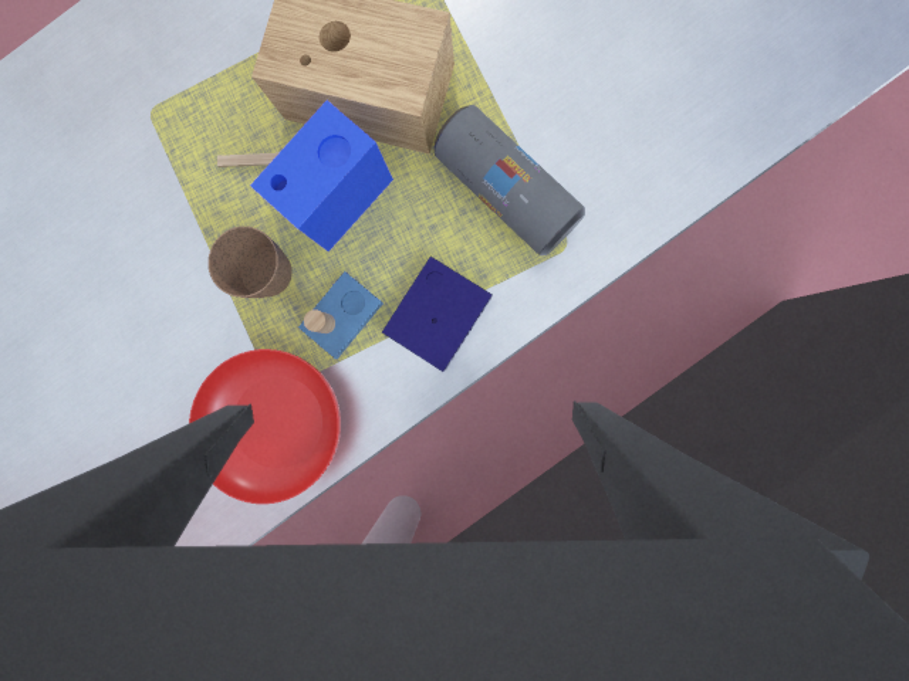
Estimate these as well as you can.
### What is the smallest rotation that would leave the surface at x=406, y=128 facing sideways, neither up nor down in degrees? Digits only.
0

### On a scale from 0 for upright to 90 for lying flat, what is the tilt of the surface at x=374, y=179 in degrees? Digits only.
0

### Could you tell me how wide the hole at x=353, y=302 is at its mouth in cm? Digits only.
2.2

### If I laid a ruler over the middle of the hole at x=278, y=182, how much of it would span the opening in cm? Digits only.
1.3

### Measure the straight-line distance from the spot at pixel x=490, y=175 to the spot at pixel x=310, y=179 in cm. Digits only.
14.1

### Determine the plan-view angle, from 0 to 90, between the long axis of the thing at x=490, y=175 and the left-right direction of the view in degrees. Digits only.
45

